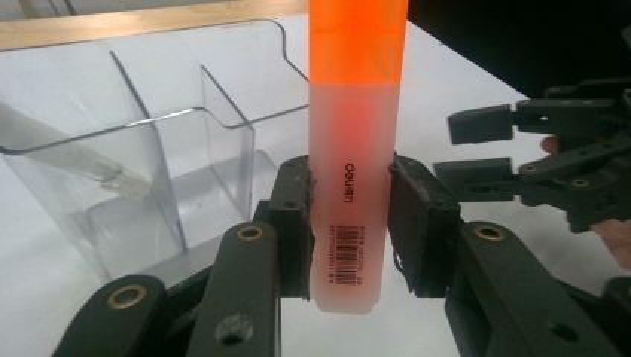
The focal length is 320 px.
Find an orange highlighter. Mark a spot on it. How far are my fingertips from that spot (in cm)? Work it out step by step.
Where the fingertips would meet: at (344, 184), depth ≈ 11.2 cm
Orange highlighter: at (356, 27), depth ≈ 8.0 cm
Forward = object depth - fingertip depth = 8.0 - 11.2 = -3.2 cm
Right of the fingertips ≈ 0.0 cm
Down from the fingertips ≈ -4.0 cm
Straight-line distance = sqrt(forward^2 + right^2 + down^2) = sqrt((-3.2)^2 + 0.0^2 + (-4.0)^2) = 5.1 cm
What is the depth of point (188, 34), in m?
0.16
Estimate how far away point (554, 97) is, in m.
0.21
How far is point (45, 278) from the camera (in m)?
0.17
